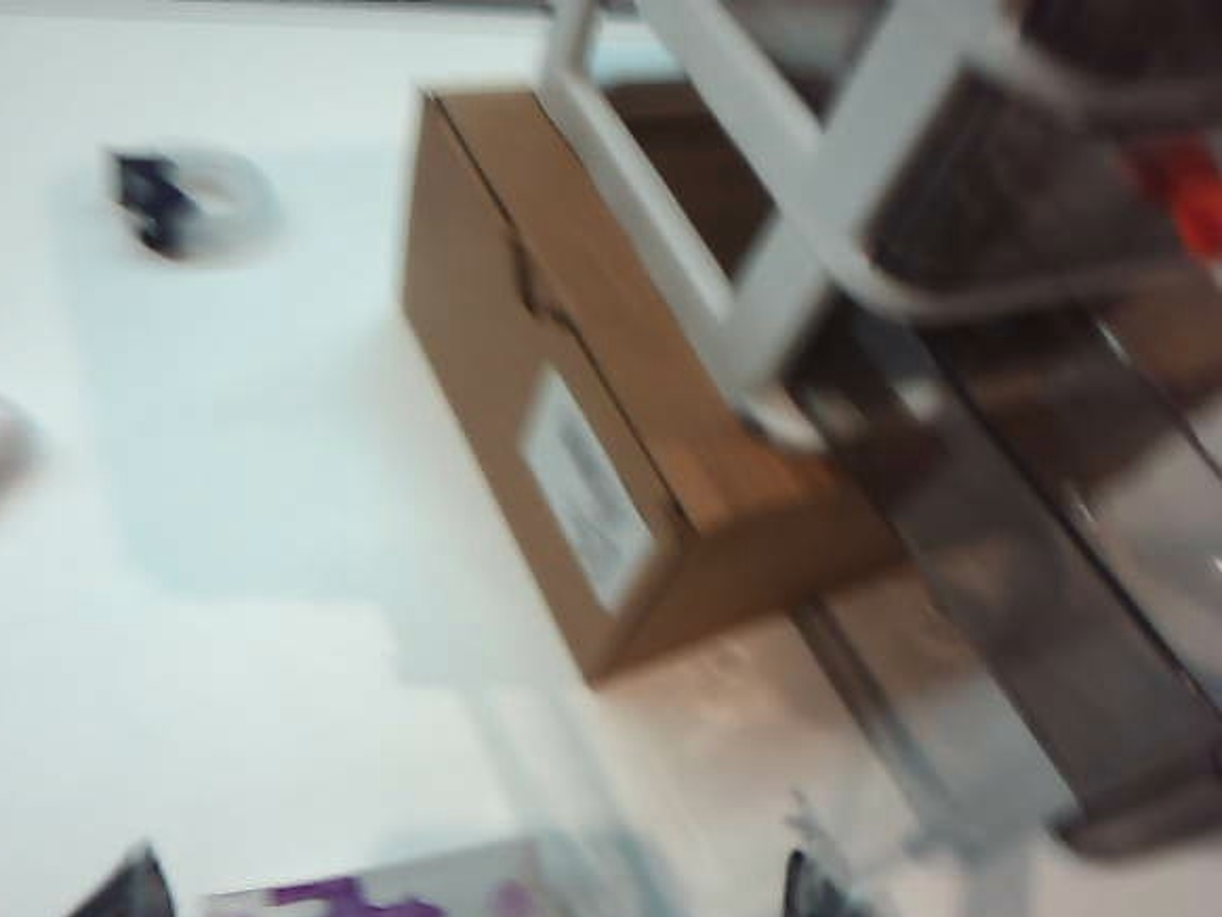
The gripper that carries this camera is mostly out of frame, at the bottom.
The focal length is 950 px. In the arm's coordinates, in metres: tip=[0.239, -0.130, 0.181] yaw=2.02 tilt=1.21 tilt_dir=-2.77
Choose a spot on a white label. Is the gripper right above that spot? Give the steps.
White label: at (602, 558)
Where the gripper would land: below the picture
Offset right in the picture ≈ 0.039 m
Offset up in the picture ≈ 0.122 m
Picture right, in the arm's axes = (cos(yaw), sin(yaw)) = (cos(2.02), sin(2.02)) = (-0.434, 0.901)
Picture up, in the arm's axes = (-sin(yaw), cos(yaw)) = (-0.901, -0.434)
Move = offset right × picture right + offset up × picture up = 0.039 × (-0.434, 0.901) + 0.122 × (-0.901, -0.434) = (-0.127, -0.018) m
Goal = tip + move = (0.239, -0.130) + (-0.127, -0.018) = (0.112, -0.148) m
Length of the move = √((-0.127)² + (-0.018)²) = 0.128 m
Lined up (within 0.02 m)? 0.128 ≥ 0.02, so no
